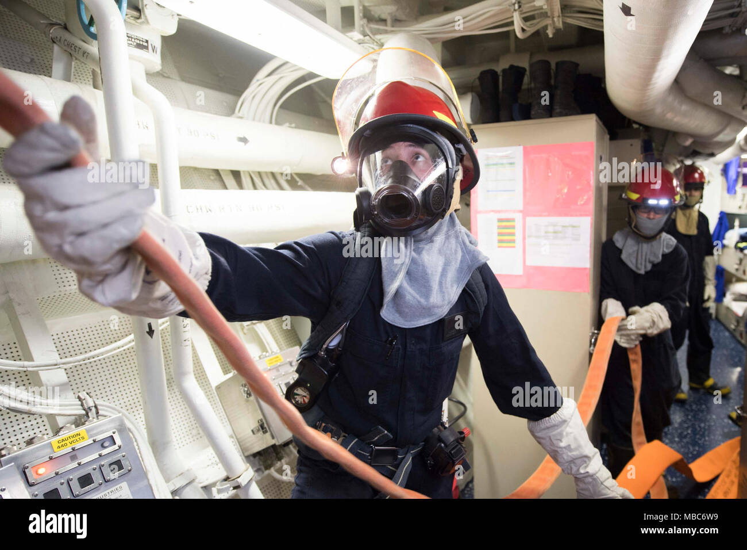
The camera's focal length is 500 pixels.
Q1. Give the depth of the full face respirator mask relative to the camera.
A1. 2.8 ft from the camera.

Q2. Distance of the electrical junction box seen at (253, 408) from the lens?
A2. 4.9 ft or so.

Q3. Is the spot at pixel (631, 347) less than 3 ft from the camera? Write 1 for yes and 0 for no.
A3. 0

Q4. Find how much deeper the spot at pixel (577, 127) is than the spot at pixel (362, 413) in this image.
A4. About 1.9 ft further away.

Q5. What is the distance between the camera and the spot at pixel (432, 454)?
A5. Looks like 3.3 ft.

